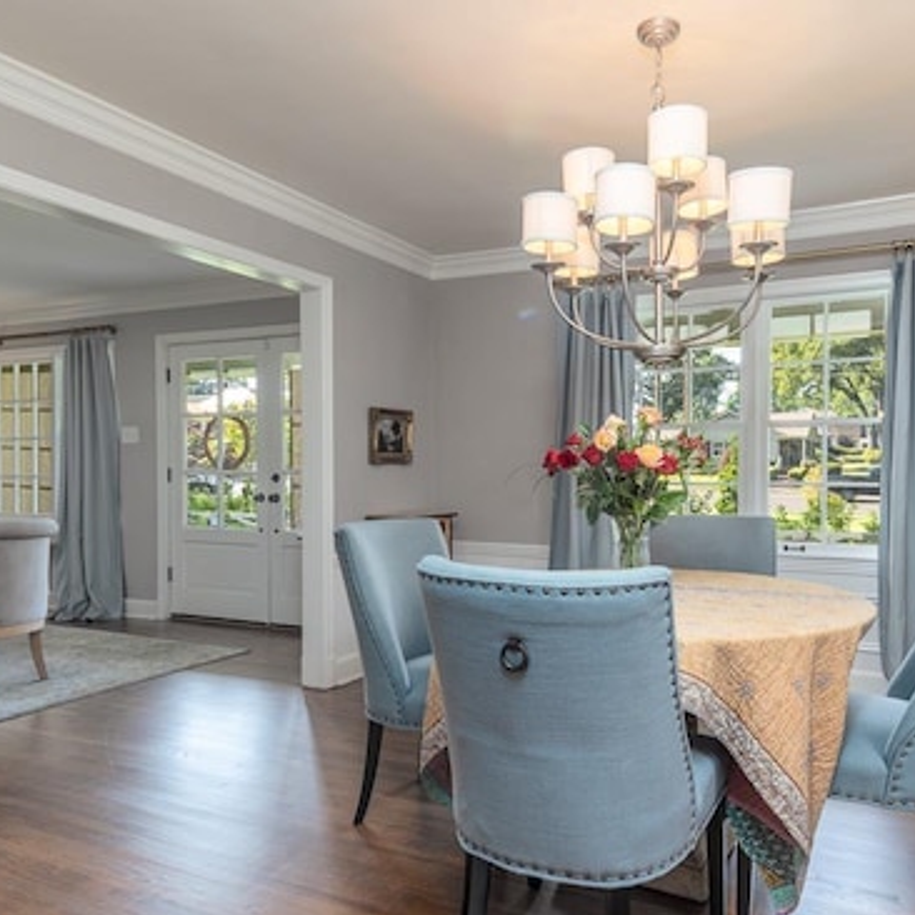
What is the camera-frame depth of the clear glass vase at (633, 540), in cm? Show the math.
Edges: (633, 518), (633, 568)
Actual size across the view: about 14.4 cm
Apparent size = 568 - 518 = 50 px
Focal length: about 830 px
Distance from the camera = focal length * actual size / apparent size = 830 * 14.4 / 50 = 239.0 cm
